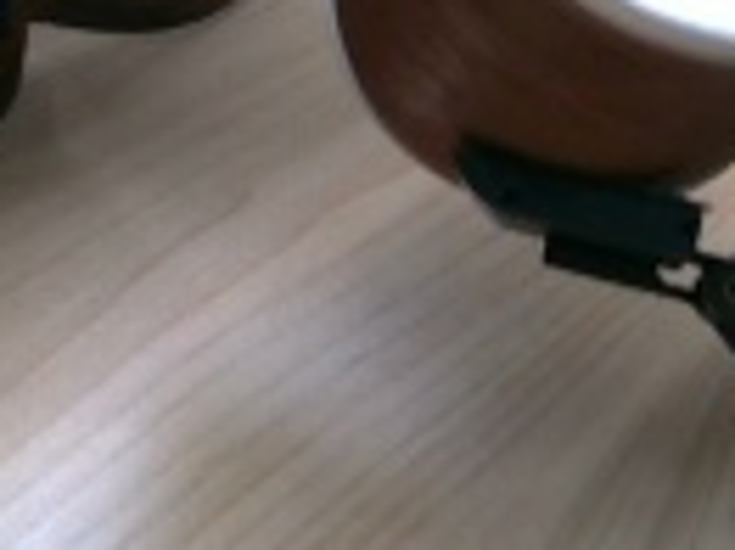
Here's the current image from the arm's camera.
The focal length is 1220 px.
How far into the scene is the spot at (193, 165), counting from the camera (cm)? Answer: Depth: 29.0 centimetres.
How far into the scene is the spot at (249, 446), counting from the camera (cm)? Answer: Depth: 24.1 centimetres.
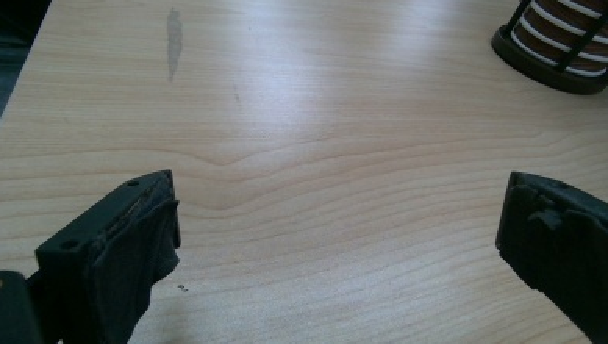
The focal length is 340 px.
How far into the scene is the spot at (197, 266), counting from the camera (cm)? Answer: Depth: 12.4 centimetres.
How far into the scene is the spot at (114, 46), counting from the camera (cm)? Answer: Depth: 20.7 centimetres.
